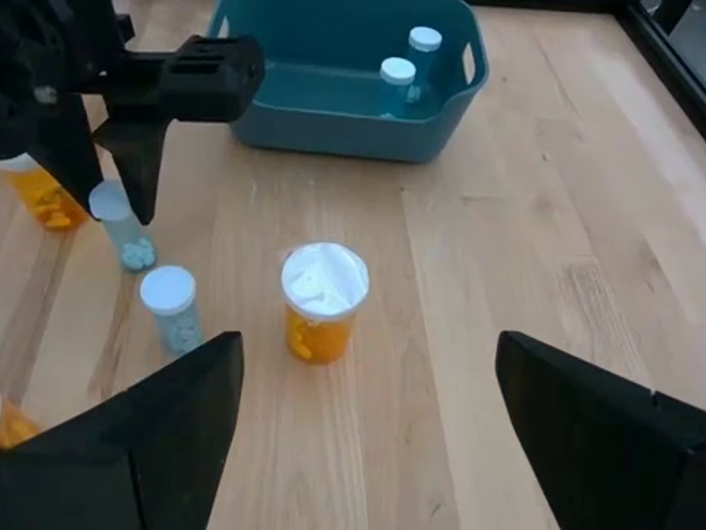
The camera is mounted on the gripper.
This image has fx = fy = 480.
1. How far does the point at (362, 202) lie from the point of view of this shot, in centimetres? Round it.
36 centimetres
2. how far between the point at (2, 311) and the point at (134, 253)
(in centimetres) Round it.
9 centimetres
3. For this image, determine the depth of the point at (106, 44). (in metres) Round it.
0.20 metres
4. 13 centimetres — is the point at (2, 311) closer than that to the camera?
No
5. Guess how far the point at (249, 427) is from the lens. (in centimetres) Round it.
26 centimetres
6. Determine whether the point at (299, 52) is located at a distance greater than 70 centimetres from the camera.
No
